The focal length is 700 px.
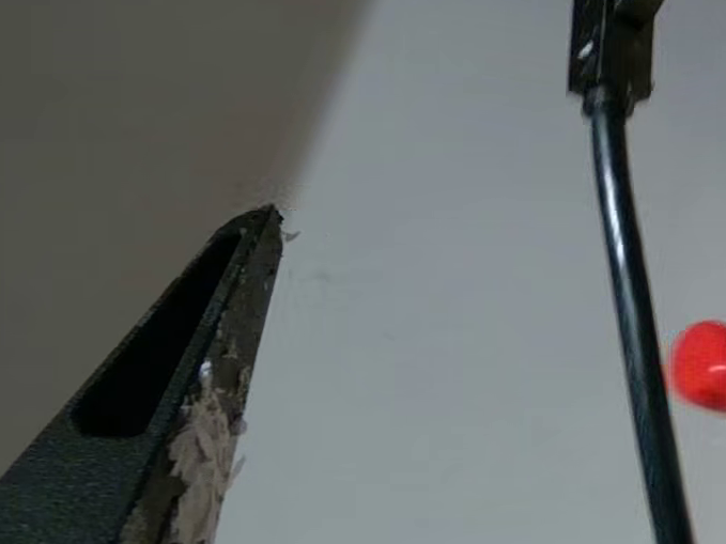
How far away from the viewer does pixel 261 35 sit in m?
0.413

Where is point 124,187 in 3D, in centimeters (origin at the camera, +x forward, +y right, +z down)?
(37.9, -12.0, -4.4)

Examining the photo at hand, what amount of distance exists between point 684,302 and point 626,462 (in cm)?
11.2

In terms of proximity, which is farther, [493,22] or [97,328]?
[493,22]

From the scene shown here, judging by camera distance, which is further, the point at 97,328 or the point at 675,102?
the point at 675,102

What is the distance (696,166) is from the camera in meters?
0.457

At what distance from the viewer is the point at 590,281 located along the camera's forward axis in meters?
0.422

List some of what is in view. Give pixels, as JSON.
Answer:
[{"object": "black cable", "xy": [635, 348]}]

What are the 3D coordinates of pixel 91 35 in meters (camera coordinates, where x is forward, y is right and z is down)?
(0.393, -0.142, -0.126)

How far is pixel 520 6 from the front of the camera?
0.454m

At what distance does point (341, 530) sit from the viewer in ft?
1.197

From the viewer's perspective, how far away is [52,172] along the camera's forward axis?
0.374m

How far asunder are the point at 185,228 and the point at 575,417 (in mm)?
244

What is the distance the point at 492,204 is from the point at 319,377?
146 millimetres

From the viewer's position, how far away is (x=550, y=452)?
0.395 metres

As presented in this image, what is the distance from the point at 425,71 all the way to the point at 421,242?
110 millimetres

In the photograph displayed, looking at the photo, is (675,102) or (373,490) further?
(675,102)

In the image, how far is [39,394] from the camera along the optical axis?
352mm
